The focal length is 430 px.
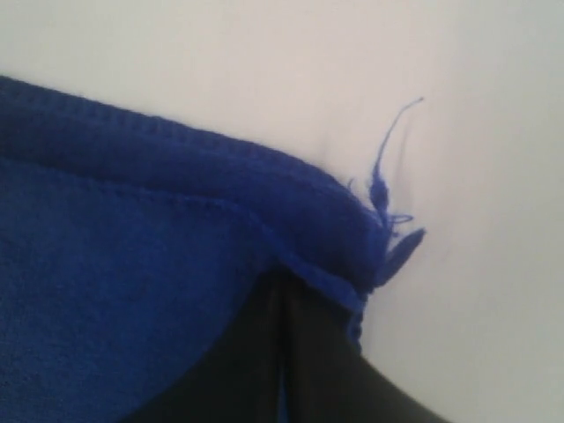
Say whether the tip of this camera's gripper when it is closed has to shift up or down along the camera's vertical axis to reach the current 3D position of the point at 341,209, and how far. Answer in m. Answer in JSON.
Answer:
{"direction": "up", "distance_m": 0.027}

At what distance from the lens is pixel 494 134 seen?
5.03 inches

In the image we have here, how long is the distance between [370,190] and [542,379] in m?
0.072

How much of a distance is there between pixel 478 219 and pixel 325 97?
57mm

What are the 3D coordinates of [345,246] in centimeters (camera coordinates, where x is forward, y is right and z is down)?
(12.3, 1.8, 1.5)

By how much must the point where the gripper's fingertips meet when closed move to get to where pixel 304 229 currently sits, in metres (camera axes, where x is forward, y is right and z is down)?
(0.004, 0.007, -0.022)

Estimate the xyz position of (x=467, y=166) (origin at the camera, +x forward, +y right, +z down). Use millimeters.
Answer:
(127, 54, -8)

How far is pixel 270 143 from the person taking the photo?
0.420 ft

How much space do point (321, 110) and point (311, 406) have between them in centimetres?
8.7

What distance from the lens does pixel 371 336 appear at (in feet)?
0.411

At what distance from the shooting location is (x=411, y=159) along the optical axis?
0.128 meters

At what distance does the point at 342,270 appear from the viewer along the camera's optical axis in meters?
0.122

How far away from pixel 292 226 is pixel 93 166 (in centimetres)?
5.9

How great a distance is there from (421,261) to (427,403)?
4.0 cm

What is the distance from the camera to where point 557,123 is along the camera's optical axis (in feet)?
0.419

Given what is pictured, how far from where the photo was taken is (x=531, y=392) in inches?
4.89

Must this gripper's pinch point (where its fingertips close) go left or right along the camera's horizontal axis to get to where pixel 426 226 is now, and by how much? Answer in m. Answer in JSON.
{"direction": "right", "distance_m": 0.043}

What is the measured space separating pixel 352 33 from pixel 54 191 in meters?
0.098

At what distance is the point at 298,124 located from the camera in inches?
5.06

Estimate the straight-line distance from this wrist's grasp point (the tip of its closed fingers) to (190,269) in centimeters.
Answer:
2.7

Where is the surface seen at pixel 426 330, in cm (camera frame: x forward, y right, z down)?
(12.5, 4.2, 3.9)

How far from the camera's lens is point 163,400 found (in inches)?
2.47
